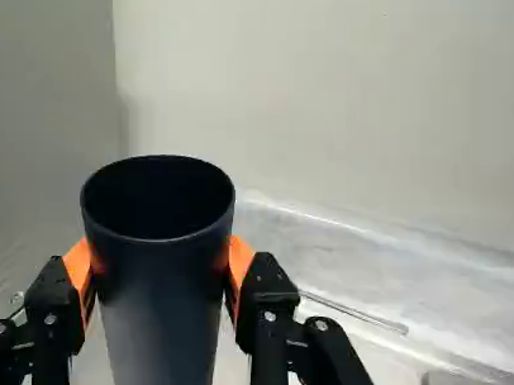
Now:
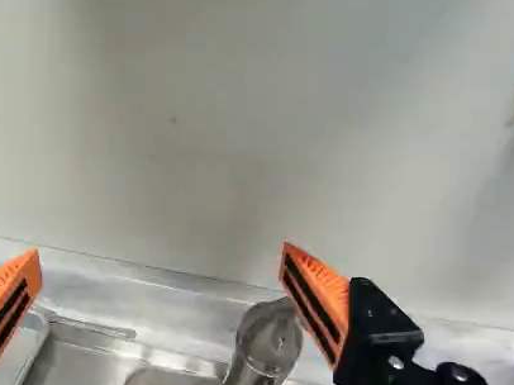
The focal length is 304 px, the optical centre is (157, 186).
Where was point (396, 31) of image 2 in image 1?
out of view
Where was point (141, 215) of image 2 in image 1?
[480, 152]
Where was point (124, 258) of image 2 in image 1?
[412, 221]
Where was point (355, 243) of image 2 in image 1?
out of view
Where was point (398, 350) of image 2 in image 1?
on the gripper
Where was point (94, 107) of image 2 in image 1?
out of view
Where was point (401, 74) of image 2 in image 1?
out of view
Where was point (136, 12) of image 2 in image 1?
out of view
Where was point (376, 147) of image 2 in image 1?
out of view
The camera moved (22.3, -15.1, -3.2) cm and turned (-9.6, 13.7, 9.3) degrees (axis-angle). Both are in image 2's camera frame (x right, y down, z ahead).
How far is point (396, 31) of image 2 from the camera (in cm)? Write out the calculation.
Match in image 1: out of view, so can't triangulate
Estimated depth: about 19.1 cm
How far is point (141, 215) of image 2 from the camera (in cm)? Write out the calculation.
Match in image 1: (480, 152)
Lens distortion: too large to triangulate
Estimated depth: about 34.0 cm
